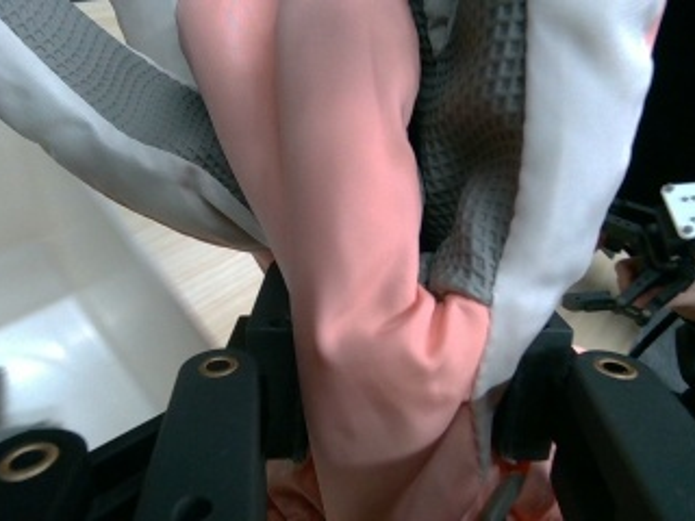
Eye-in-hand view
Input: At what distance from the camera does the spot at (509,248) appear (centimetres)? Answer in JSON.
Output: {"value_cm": 6.6}
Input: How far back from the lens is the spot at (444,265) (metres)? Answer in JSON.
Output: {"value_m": 0.071}
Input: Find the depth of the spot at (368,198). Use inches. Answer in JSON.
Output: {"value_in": 2.5}
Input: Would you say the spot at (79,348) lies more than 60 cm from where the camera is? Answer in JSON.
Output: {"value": false}
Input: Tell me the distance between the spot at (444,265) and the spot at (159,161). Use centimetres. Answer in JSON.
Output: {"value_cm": 5.2}
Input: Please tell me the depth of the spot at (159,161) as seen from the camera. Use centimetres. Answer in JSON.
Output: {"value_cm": 8.2}
